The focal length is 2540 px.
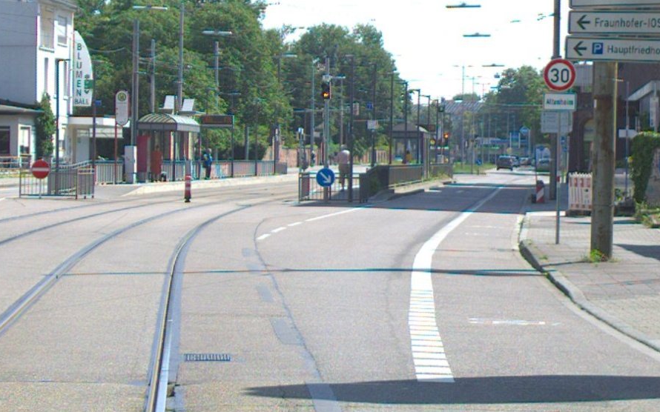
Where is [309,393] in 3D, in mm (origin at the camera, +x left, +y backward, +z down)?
(128, -15977, 1167)

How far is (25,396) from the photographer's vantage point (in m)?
15.3

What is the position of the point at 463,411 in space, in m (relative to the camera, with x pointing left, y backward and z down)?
(-0.78, -14.92, 1.20)

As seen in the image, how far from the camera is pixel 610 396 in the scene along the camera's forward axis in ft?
53.1

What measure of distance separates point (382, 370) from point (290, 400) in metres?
2.17

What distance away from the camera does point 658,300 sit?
91.6ft

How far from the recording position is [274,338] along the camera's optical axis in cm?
2057

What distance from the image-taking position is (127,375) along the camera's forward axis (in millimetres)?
17121

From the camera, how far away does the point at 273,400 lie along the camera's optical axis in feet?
50.5

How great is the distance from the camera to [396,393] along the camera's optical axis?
16066 millimetres

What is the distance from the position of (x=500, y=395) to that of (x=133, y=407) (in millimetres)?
2531

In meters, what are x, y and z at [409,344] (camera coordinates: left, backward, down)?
(-0.62, -19.90, 1.08)

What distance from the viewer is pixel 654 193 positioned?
67377mm

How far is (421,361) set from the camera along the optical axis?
1864 cm
